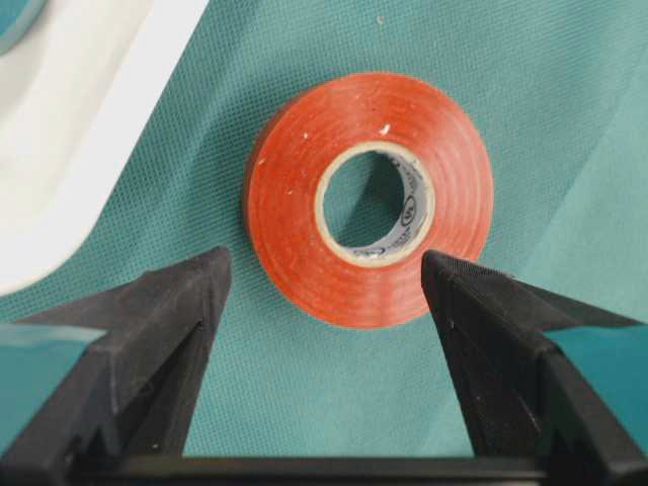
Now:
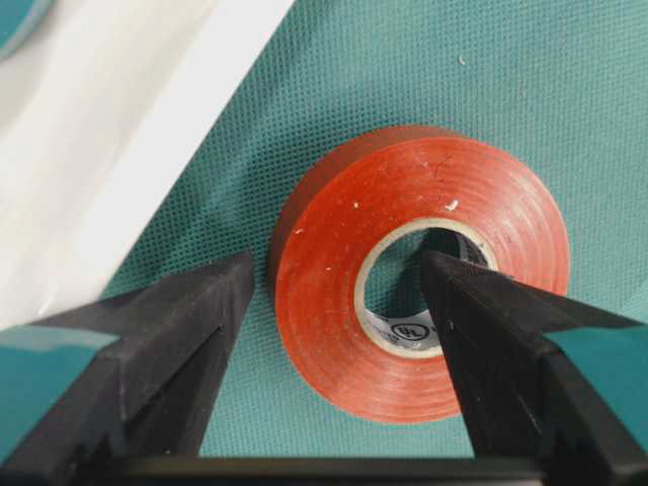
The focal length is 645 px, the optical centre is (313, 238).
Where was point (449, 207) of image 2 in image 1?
[383, 131]
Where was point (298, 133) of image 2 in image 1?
[253, 91]
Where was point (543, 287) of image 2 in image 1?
[473, 194]
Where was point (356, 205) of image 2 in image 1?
[306, 135]
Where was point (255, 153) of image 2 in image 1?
[220, 111]
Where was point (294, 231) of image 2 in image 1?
[257, 162]
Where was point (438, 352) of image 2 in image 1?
[394, 260]
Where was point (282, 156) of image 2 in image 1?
[243, 112]
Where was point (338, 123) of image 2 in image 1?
[285, 80]
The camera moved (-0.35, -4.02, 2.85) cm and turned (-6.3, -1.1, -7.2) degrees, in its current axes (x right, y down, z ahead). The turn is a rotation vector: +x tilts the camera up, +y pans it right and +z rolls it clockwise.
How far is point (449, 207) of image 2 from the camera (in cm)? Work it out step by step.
In image 1: (383, 131)
Lens distortion: small
With the camera's turn undone = (383, 131) rotated by (6.3, 1.1, 7.2) degrees = (415, 67)
Shift in y = 67 − 207 = -140 px
Pixels from centre = 67 − 238 = -171 px
Depth = (focal length × move down − pixels from centre × move ahead) / shift = (645 × (-4.02) − (-171) × 2.85) / (-140) = (-2592.9 − (-487.35)) / (-140) = -2105.55 / (-140) = 15.0 cm
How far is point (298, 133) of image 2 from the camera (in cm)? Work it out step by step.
In image 1: (253, 91)
Lens distortion: small
With the camera's turn undone = (253, 91) rotated by (6.3, 1.1, 7.2) degrees = (288, 9)
Shift in y = 9 − 133 = -124 px
Pixels from centre = 9 − 238 = -229 px
Depth = (focal length × move down − pixels from centre × move ahead) / shift = (645 × (-4.02) − (-229) × 2.85) / (-124) = (-2592.9 − (-652.65)) / (-124) = -1940.25 / (-124) = 15.6 cm
